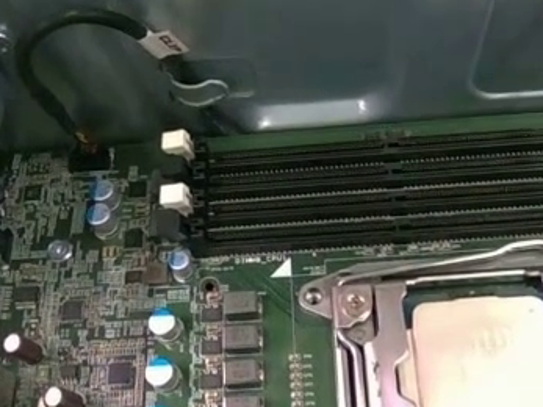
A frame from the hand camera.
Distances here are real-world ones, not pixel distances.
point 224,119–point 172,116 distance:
0.7 inches
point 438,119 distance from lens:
8.4 inches
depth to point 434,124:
8.4 inches
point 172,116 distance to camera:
8.3 inches
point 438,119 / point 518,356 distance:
3.4 inches
